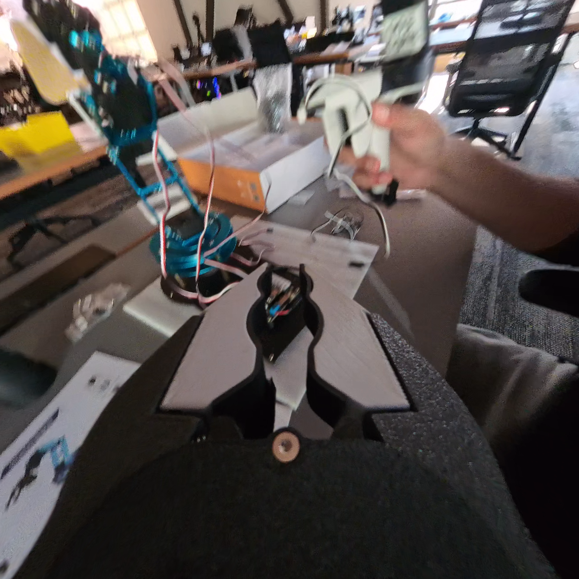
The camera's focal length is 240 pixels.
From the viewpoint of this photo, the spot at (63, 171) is 945mm away.
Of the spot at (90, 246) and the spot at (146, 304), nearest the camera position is the spot at (146, 304).
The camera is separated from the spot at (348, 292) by 342mm.
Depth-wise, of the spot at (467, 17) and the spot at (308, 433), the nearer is the spot at (308, 433).
